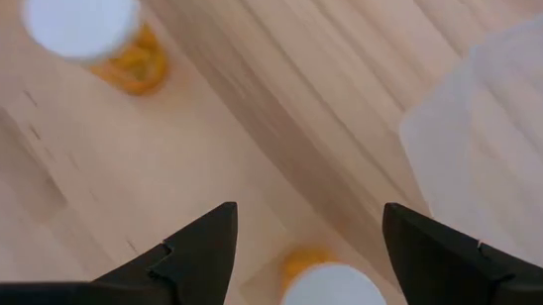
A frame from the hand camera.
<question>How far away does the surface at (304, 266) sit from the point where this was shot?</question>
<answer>7.4 inches</answer>
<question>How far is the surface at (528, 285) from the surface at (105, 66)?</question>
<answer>6.9 inches</answer>
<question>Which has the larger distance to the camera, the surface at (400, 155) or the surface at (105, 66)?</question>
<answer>the surface at (400, 155)</answer>
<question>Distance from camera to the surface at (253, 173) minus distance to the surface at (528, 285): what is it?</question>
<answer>5.8 inches</answer>
